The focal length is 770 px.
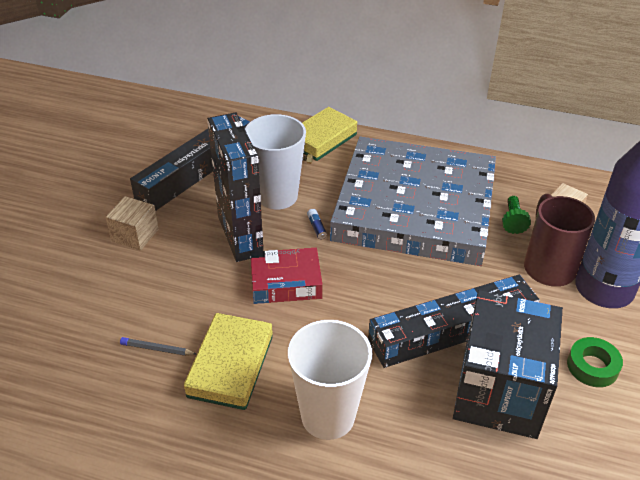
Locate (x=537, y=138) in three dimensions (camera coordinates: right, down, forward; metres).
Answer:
(0.745, -0.348, 2.632)

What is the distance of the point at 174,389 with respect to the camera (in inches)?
34.56

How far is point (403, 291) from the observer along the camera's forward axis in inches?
39.01

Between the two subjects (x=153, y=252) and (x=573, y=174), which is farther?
(x=573, y=174)

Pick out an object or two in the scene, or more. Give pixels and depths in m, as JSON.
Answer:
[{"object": "cup", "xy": [278, 162], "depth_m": 1.033}, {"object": "battery", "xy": [317, 224], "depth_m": 1.061}]

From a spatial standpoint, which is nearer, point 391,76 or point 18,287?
point 18,287

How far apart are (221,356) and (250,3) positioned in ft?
8.911

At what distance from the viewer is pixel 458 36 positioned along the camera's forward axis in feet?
10.292

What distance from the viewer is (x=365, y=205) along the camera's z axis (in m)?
1.056

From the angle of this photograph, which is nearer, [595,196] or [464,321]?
[464,321]

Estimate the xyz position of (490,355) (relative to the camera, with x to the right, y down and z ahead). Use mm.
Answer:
(176, 119, 793)

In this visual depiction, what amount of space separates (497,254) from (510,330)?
0.787 feet

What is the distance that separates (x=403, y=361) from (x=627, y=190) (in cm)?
31.9

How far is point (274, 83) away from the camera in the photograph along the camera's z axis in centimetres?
286.9

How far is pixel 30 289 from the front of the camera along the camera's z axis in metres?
0.988

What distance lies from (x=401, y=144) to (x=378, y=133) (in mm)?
92

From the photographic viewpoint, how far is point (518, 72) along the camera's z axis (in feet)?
8.839

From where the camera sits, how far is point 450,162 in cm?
112.7
